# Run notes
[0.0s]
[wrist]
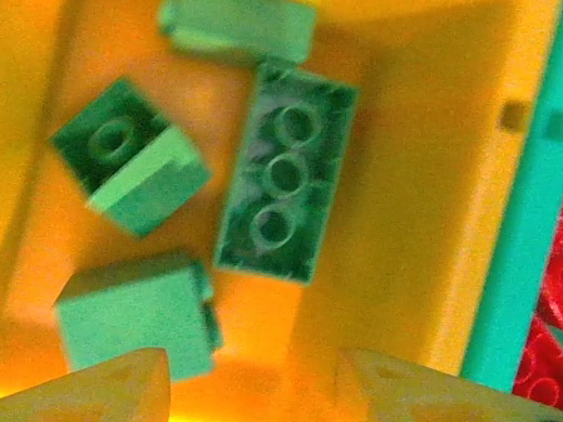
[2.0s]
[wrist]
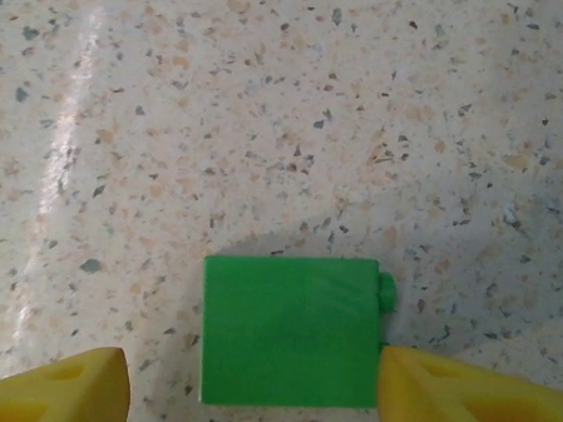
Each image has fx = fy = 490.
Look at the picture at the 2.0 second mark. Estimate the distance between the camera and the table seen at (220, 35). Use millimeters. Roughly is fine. Roughly 123 mm.
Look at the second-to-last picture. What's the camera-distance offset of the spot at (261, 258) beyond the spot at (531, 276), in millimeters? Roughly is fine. I'd say 42 mm.
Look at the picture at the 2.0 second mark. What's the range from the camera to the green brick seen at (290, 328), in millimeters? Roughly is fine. Approximately 105 mm.
